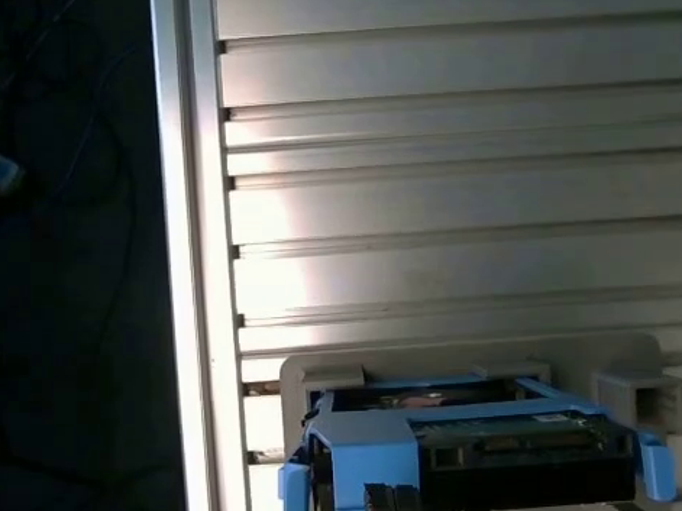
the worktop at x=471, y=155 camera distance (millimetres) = 335
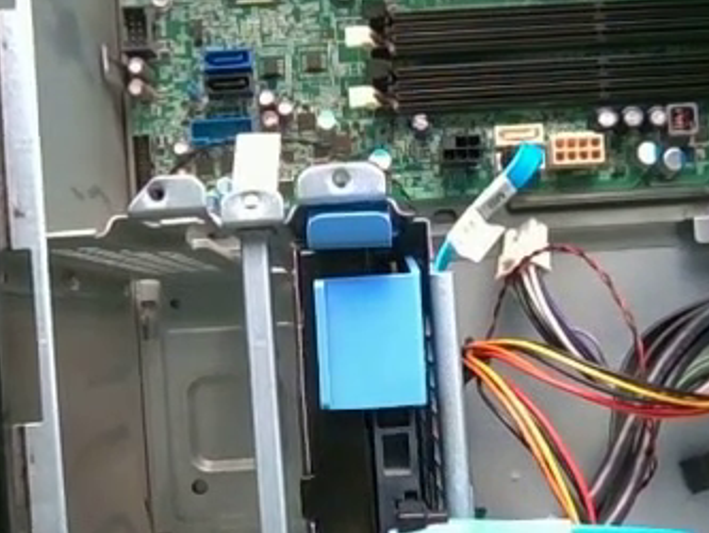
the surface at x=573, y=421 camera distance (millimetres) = 312
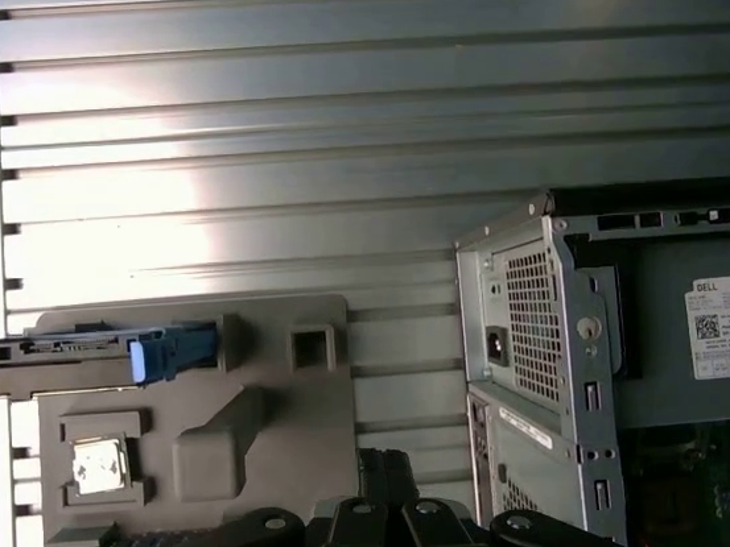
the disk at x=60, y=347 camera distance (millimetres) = 216
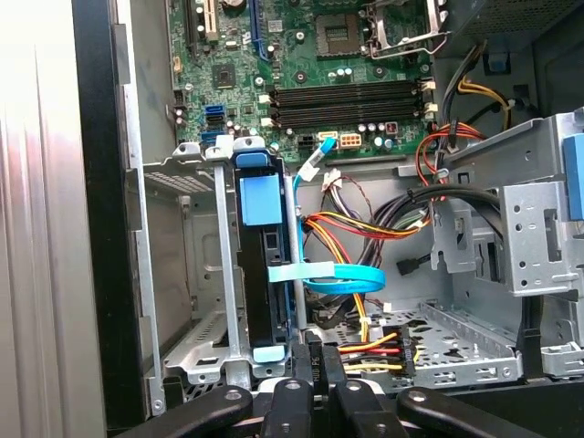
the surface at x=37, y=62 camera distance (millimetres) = 356
